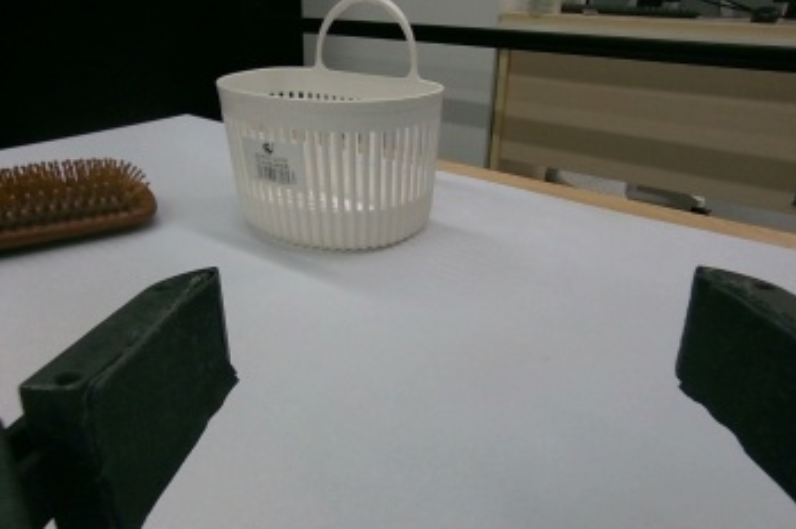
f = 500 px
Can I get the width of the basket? 5.7 inches
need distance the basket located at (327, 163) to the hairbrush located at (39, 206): 7.8 inches
